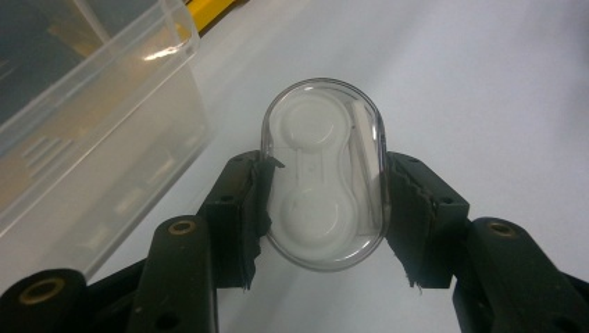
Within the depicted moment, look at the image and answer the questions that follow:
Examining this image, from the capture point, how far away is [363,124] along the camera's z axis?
0.091 metres

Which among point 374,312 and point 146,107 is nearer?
point 374,312

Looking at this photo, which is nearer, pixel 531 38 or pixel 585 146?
pixel 585 146

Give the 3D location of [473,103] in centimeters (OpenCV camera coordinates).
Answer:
(12.3, -4.4, 20.6)

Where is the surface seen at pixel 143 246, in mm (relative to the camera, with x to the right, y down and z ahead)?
(-82, 43, 164)

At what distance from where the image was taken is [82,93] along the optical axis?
8.2 cm

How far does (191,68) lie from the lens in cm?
21.4

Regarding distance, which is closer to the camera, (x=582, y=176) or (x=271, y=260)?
(x=271, y=260)

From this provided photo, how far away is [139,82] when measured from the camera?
0.093m

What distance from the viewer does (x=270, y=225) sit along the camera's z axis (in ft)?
0.272

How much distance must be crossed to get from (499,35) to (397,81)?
9.8cm

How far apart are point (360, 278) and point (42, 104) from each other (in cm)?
14.9

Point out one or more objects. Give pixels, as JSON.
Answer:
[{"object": "clear drawer", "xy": [89, 132]}]

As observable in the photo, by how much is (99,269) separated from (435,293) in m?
0.177

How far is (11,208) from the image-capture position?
0.078m

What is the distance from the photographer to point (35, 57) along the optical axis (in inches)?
6.79

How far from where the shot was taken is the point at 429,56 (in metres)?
0.223

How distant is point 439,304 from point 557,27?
0.790 feet
